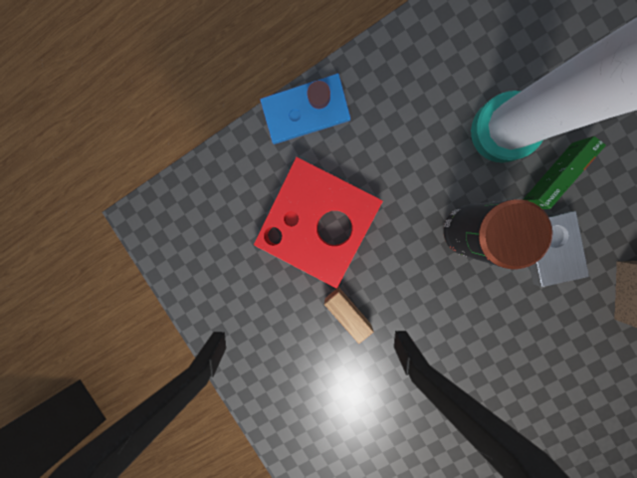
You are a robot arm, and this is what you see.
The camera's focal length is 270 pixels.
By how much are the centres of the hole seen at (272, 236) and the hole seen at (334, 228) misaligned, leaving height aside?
8.9 cm.
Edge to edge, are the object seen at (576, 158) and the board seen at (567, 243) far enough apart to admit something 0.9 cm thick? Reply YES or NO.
YES.
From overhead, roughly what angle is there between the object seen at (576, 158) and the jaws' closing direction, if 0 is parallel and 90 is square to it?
52°.
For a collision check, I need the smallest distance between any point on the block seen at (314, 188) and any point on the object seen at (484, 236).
9.6 cm.
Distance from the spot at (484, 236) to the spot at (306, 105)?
28.7 cm.
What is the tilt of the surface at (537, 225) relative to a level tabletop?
0°.
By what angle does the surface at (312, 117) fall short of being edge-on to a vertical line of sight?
90°.
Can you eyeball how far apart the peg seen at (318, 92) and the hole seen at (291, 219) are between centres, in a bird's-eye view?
17.6 cm.
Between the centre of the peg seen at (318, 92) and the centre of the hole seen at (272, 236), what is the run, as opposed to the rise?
20.6 cm.
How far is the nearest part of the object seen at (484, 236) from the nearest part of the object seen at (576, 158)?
4.4 cm.
